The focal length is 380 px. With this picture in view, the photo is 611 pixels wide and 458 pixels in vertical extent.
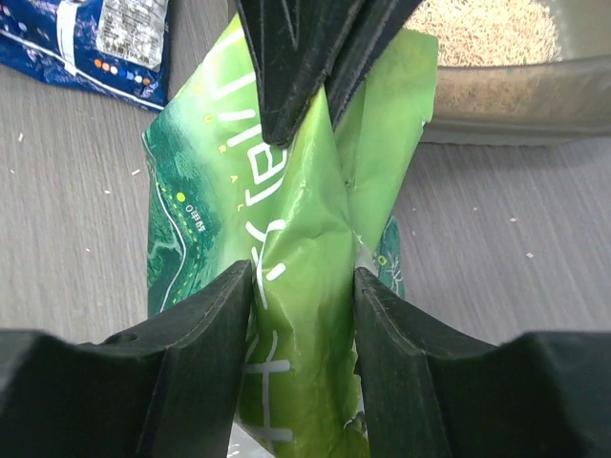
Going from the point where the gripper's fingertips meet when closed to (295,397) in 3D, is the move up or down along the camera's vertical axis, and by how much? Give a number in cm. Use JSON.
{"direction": "down", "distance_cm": 3.5}

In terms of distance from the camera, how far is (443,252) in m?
0.324

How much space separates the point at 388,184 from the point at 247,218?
0.215 ft

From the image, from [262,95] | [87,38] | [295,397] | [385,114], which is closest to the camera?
[295,397]

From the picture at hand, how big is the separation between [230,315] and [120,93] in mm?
284

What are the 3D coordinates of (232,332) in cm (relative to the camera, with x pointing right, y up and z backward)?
(-2.3, -3.2, -11.6)

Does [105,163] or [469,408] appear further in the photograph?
[105,163]

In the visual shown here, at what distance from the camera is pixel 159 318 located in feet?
0.298

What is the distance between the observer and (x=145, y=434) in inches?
2.44

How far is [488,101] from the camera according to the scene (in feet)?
0.880

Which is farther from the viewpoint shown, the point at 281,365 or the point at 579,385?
the point at 281,365

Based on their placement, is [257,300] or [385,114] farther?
[385,114]

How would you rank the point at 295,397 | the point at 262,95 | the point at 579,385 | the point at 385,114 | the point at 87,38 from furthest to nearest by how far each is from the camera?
the point at 87,38
the point at 385,114
the point at 262,95
the point at 295,397
the point at 579,385

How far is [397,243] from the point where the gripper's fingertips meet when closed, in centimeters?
8.1

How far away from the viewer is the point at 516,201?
0.343 m

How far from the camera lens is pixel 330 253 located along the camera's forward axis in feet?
0.421

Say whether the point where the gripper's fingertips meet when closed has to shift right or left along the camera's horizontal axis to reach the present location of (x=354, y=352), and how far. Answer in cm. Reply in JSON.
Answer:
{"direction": "right", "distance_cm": 2.0}

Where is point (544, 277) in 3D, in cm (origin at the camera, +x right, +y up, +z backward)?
(21.0, -4.3, -32.7)

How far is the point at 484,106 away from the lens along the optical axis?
27.1 centimetres

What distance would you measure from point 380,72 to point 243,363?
0.138 m

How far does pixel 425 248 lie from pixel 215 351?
0.260m

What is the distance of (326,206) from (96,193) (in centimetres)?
25.3

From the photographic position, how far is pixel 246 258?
156 mm

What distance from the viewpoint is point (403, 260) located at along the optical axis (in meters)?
0.318

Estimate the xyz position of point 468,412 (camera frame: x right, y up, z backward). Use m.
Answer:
(0.022, -0.026, -0.051)

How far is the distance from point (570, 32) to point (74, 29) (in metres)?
0.463

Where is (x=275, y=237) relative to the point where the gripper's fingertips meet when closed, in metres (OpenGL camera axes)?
(-0.008, 0.015, 0.025)
